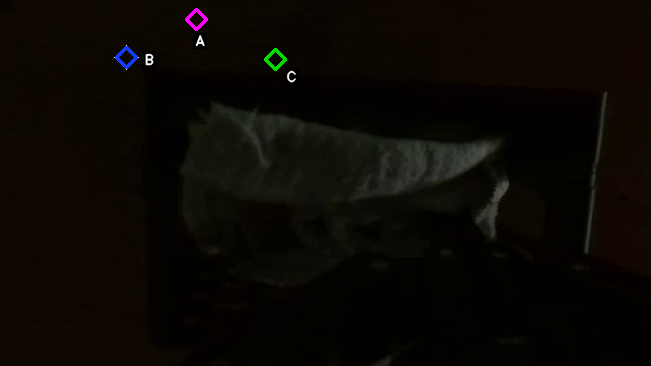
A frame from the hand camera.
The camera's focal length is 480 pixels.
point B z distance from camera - 251 mm.
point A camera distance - 250 mm.
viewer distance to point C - 257 mm.
